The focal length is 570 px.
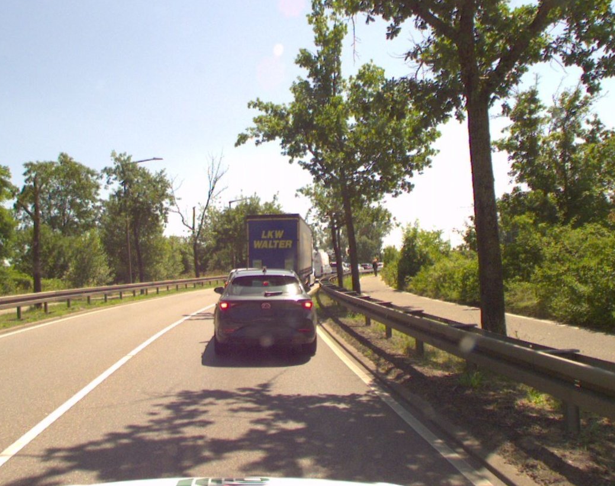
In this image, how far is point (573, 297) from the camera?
40.9 ft

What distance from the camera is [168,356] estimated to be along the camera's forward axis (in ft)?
30.7

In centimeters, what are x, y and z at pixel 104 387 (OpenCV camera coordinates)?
(-266, 184, 704)

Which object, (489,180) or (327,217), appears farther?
(327,217)

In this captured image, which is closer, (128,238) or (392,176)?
(392,176)

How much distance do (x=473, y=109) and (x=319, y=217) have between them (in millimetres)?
22789

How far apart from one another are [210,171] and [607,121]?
86.1 ft

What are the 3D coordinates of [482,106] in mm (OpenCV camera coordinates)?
(2175, -1743, 8007)

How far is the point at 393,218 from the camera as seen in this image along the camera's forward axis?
30.2 meters

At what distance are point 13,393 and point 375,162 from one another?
47.2ft

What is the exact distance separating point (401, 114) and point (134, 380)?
5.12m

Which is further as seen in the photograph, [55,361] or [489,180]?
[55,361]

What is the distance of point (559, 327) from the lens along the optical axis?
11309 mm

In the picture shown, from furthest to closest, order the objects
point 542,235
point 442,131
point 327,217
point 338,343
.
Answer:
point 327,217
point 542,235
point 338,343
point 442,131

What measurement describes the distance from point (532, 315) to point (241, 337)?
7.38 meters

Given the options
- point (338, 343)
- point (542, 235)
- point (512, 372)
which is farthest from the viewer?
point (542, 235)

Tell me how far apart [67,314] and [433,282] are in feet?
41.4

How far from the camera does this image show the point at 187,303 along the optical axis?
2366cm

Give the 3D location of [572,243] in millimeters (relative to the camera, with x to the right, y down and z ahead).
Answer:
(6413, 21, 15689)

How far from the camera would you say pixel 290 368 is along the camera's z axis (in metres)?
8.38

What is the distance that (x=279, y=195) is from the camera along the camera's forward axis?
78.8 meters

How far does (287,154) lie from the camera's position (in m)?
20.2

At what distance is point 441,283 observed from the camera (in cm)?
2119
